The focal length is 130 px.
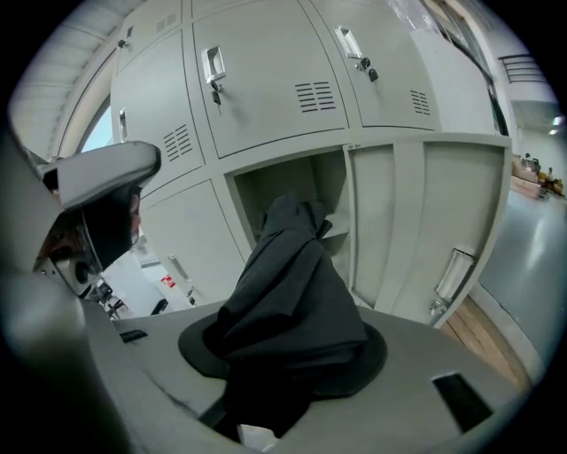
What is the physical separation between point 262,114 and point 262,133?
0.116 ft

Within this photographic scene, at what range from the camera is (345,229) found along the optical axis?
0.349 metres

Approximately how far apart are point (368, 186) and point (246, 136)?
24.5 centimetres

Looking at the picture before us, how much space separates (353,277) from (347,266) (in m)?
0.047

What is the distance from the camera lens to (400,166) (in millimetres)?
146

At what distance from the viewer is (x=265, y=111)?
197 mm

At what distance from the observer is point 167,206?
260 mm

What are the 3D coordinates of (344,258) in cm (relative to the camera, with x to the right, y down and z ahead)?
(20.1, 11.0, 42.2)

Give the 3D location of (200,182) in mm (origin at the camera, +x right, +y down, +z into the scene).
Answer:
(-172, -90, 244)

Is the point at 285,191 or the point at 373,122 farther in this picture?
the point at 285,191

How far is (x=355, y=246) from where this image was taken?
31.1 centimetres

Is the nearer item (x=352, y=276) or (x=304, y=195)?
(x=352, y=276)

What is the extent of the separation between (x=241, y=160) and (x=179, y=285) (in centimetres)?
45.9

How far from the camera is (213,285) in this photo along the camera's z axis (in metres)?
0.363

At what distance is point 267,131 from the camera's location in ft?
0.699

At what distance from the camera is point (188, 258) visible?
0.321 meters

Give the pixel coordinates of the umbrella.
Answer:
[289, 284]

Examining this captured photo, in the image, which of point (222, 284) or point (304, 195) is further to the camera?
point (304, 195)
